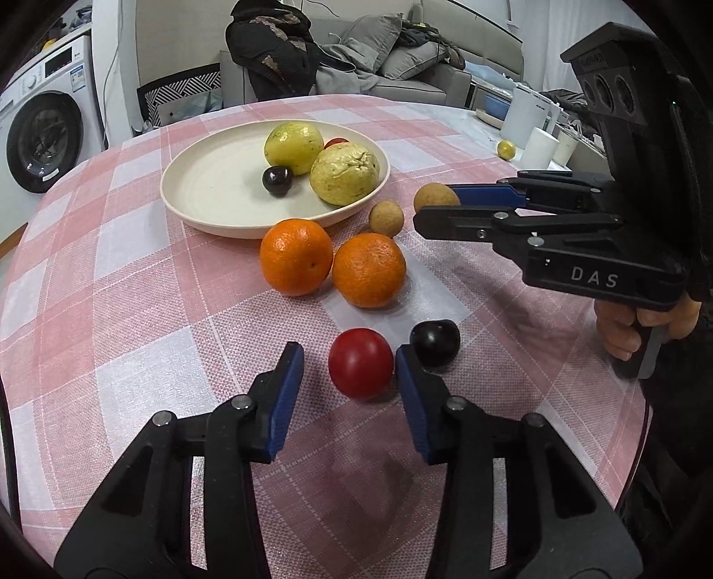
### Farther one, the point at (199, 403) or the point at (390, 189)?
The point at (390, 189).

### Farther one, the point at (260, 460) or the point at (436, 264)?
The point at (436, 264).

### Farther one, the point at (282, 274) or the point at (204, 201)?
The point at (204, 201).

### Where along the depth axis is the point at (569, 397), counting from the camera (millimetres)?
144 mm.

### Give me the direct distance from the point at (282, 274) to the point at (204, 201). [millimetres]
150 mm.

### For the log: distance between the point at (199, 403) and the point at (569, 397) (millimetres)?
255 mm.

